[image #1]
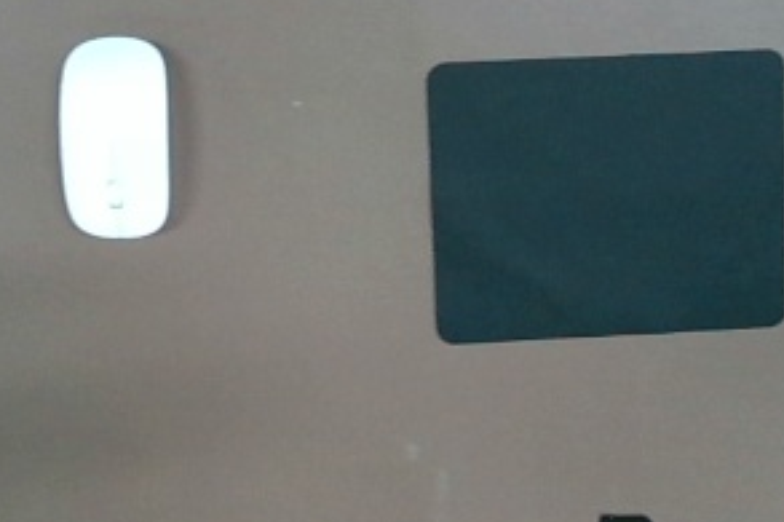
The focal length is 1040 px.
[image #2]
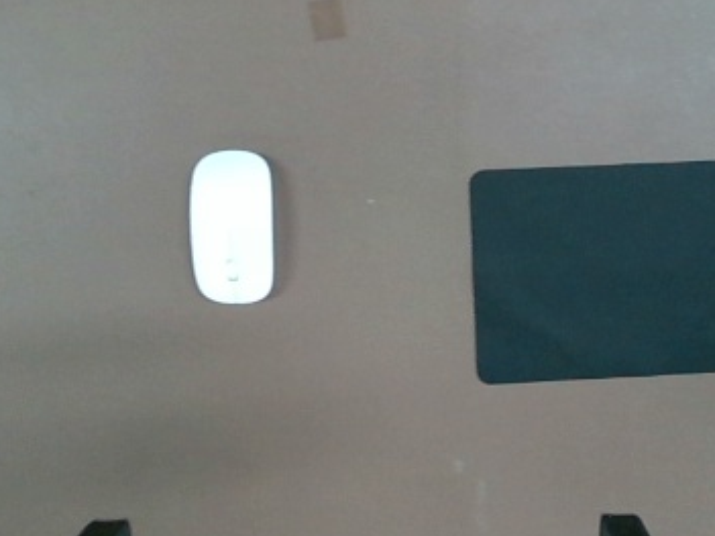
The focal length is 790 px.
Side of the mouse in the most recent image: left.
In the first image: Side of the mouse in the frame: left.
